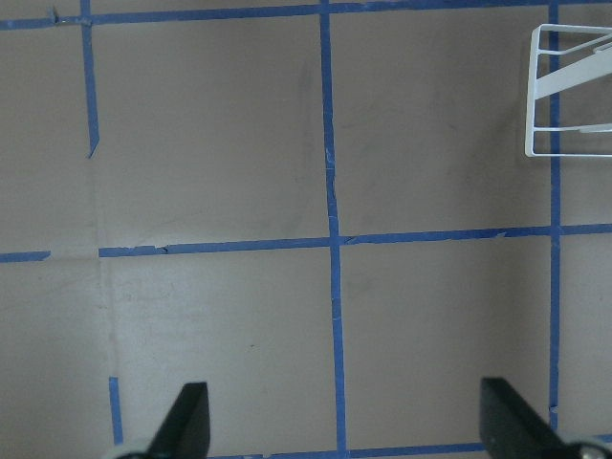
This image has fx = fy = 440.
**Question:** the camera and the spot at 257,48 more than 99cm apart? (yes/no)
**Answer:** No.

**Question:** what is distance of the spot at 599,301 to the camera
**Answer:** Depth: 48.4cm.

**Question:** Estimate the distance that separates the spot at 150,205 and the spot at 376,325.
**Answer:** That's roughly 27.3cm.

